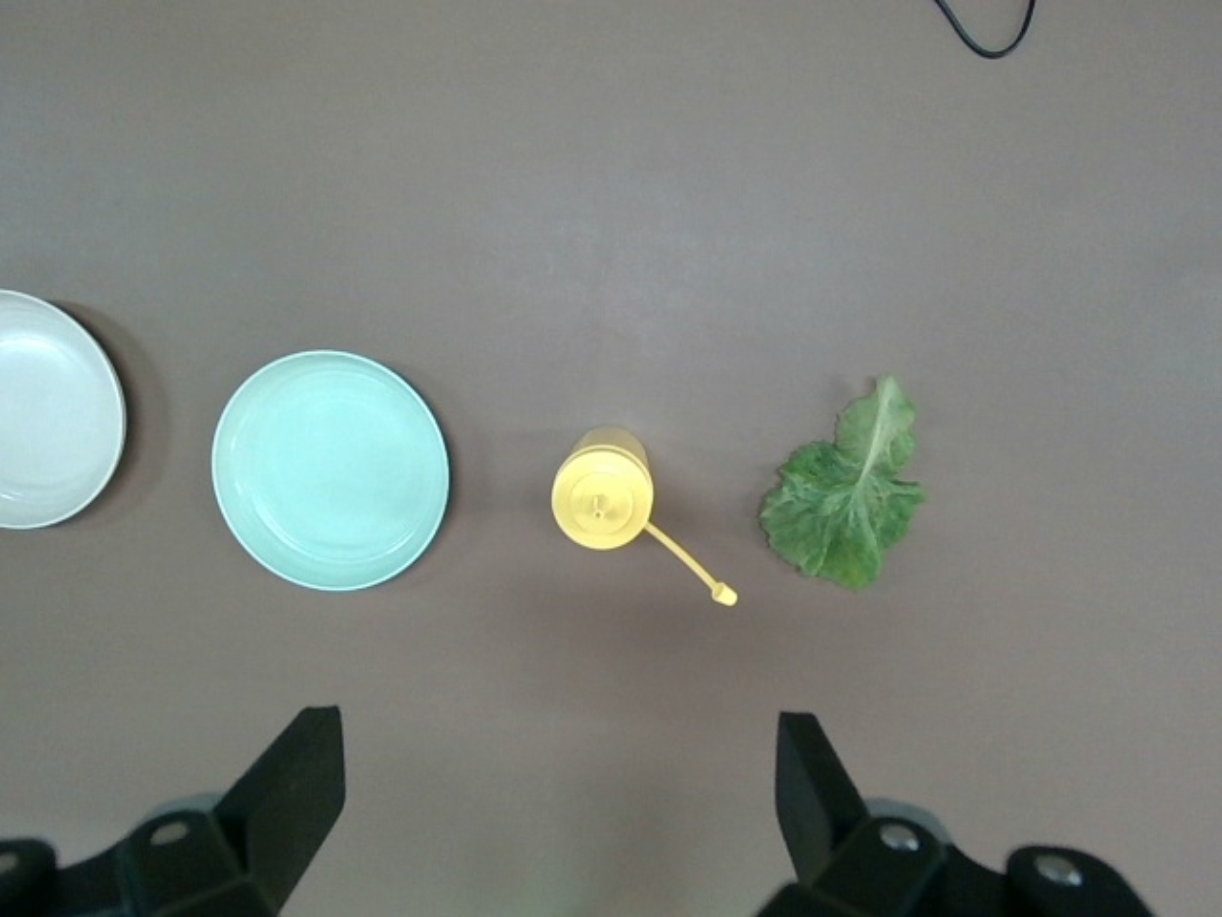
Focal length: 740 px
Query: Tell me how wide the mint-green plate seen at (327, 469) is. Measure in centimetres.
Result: ~19.9 centimetres
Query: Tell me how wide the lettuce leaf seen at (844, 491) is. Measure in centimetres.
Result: ~10.7 centimetres
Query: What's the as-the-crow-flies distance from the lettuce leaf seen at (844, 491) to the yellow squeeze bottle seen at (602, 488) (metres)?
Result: ~0.239 metres
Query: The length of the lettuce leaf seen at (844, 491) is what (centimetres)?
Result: ~16.5 centimetres
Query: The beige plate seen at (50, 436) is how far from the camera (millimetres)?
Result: ~620 millimetres
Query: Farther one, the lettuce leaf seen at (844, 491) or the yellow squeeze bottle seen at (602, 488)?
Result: The lettuce leaf
